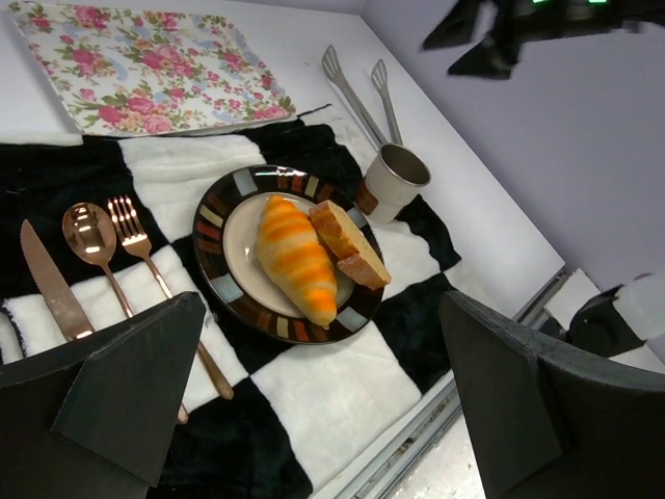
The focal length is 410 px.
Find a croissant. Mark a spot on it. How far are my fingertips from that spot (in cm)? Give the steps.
Where the fingertips would meet: at (319, 299), depth ≈ 14.9 cm
Croissant: at (296, 260), depth ≈ 39.7 cm
Forward = object depth - fingertip depth = 39.7 - 14.9 = 24.8 cm
Right of the fingertips ≈ -3.2 cm
Down from the fingertips ≈ -1.1 cm
Straight-line distance = sqrt(forward^2 + right^2 + down^2) = sqrt(24.8^2 + (-3.2)^2 + (-1.1)^2) = 25.0 cm
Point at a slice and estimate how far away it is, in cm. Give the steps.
Location: (348, 244)
Opposite edges: (320, 204), (376, 288)
Size in pixels = sqrt((376 - 320)^2 + (288 - 204)^2) = 101 px
True size ≈ 10.6 cm
Distance = focal length * true size / size in pixels = 410 * 10.6 / 101 = 43.0 cm
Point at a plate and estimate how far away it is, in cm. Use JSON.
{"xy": [218, 281], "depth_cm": 37.7}
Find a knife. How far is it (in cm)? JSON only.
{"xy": [52, 286], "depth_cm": 31.7}
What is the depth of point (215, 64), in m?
0.575
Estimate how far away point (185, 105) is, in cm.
50.6
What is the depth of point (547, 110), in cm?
73.0
